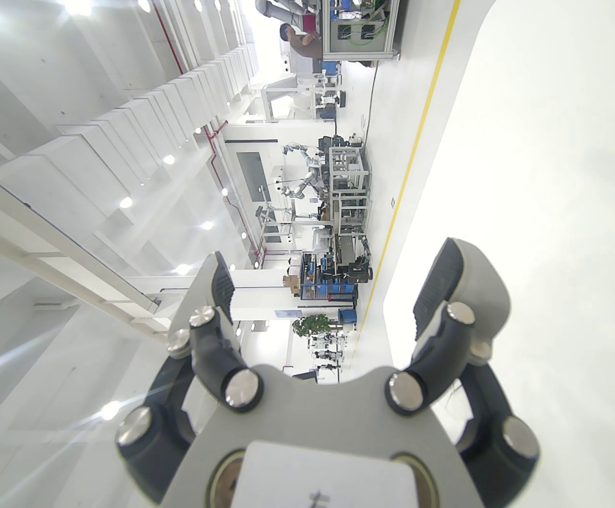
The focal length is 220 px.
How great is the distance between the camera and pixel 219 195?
6189 millimetres

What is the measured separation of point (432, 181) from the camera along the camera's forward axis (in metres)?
0.525

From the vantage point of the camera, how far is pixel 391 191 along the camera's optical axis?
290.8 centimetres

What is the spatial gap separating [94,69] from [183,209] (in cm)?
262.1

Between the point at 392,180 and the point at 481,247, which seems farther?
the point at 392,180

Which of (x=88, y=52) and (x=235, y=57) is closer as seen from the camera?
(x=88, y=52)

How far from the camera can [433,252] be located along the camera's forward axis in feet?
1.711

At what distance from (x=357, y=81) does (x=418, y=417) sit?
5.448 metres

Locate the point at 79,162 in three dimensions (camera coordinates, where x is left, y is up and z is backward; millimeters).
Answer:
(2880, 868, -2497)

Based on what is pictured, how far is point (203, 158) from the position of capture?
4.989m

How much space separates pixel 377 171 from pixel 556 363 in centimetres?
369.4

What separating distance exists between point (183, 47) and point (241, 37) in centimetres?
214.0

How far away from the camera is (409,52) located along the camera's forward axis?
2297 mm

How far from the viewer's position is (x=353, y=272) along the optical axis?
4328 mm

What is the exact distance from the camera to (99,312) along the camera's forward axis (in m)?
3.916

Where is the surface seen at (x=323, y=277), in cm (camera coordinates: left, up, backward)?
(6.1, -97.0, -516.0)

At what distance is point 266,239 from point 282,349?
376.3cm

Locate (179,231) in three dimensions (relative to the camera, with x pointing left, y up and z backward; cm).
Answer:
(341.8, 13.2, -498.8)

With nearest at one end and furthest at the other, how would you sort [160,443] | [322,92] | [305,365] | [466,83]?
[160,443] → [466,83] → [322,92] → [305,365]

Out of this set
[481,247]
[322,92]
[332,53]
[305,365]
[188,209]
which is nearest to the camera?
[481,247]

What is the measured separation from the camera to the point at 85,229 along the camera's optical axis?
262.5cm

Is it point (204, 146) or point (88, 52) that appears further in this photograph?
point (204, 146)

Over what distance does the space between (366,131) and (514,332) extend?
472.8 cm
